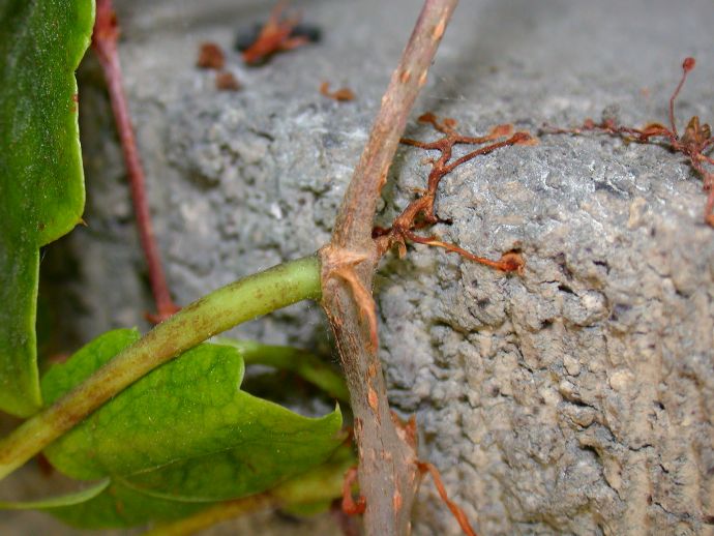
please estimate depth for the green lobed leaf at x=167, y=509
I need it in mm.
116 millimetres
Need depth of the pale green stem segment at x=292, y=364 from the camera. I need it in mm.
116 millimetres
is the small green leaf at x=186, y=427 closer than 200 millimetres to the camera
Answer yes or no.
yes
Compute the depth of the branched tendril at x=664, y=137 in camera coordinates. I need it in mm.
106 millimetres
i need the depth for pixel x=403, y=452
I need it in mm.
106 millimetres
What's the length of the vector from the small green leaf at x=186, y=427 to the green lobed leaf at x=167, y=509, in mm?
16 millimetres
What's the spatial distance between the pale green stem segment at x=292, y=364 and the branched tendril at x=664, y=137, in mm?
42 millimetres
